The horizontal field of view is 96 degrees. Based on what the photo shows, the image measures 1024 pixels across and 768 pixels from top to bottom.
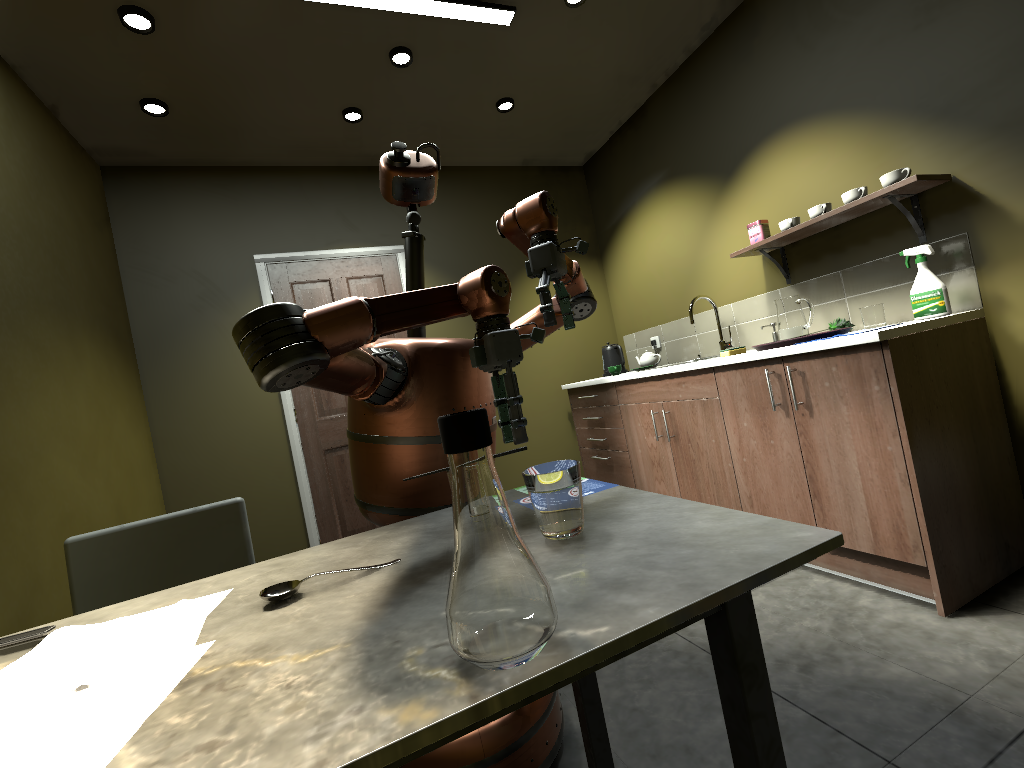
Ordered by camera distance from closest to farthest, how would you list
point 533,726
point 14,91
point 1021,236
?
point 533,726, point 1021,236, point 14,91

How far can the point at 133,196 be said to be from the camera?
257.1 cm

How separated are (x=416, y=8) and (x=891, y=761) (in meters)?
2.82

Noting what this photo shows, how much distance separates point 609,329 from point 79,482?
10.440ft

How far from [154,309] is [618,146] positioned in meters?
3.11

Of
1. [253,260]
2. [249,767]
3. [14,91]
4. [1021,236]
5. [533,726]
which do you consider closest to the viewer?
[249,767]

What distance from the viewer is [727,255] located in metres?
2.60

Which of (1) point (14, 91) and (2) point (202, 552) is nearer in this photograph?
(2) point (202, 552)

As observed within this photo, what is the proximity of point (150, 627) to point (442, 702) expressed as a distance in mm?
478

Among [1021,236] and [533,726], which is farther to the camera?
[1021,236]

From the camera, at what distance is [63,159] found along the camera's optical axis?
6.948 ft

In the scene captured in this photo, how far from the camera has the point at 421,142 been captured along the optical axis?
2.91 m

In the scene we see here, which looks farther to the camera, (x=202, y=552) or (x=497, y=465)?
(x=497, y=465)

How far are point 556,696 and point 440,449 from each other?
759 mm

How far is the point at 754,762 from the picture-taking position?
485 millimetres

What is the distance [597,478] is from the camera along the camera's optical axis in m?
3.21

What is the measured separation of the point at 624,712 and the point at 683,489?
1.31 m

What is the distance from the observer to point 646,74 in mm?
2678

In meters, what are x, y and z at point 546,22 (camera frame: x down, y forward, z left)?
(-1.684, 2.142, -0.161)

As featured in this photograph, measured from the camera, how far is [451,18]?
1.99 metres

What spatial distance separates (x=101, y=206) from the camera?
8.019 ft

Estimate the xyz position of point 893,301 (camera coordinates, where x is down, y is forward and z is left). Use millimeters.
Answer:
(-340, 1897, -1574)

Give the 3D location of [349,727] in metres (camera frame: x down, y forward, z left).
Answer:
(0.238, 0.318, 0.113)
